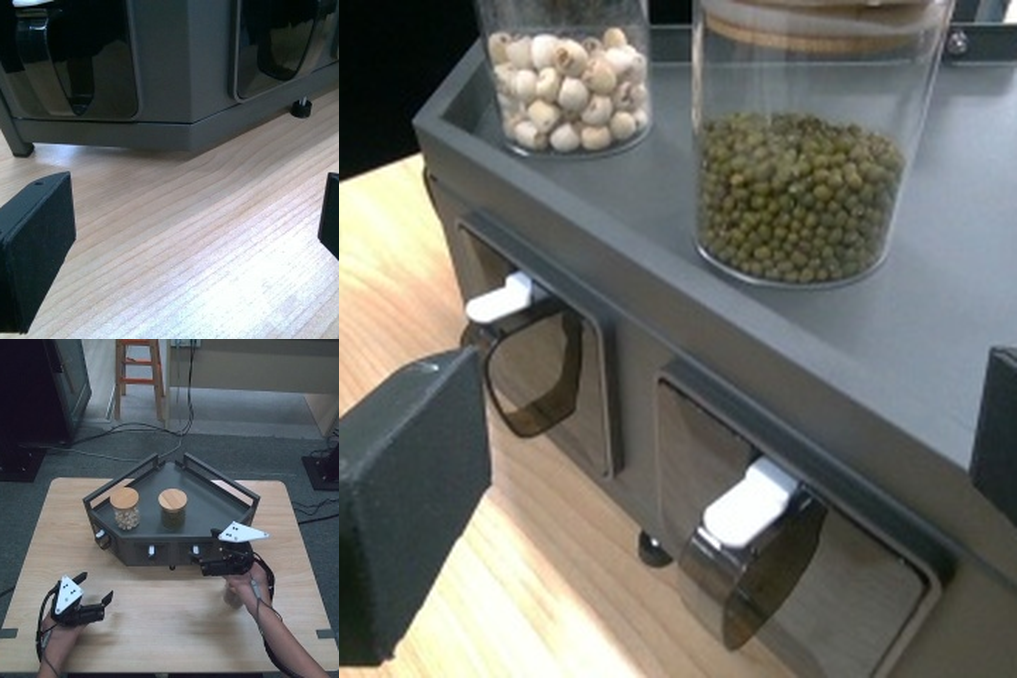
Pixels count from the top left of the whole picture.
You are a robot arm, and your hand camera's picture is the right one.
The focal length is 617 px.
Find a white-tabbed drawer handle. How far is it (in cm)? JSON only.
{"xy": [753, 507], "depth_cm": 13.9}
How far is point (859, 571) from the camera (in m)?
0.141
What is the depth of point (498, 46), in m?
0.223
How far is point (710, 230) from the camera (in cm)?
18.7
